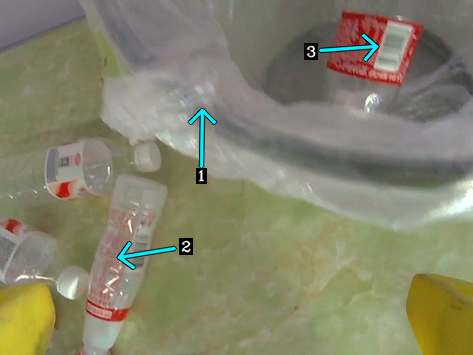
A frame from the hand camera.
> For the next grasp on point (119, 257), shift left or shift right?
left
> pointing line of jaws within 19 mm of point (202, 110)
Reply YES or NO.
NO
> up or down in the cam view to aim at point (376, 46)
up
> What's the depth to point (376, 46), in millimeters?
~242 mm
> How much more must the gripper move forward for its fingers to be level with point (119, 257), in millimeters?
~206 mm
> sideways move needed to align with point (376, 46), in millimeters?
103 mm to the right
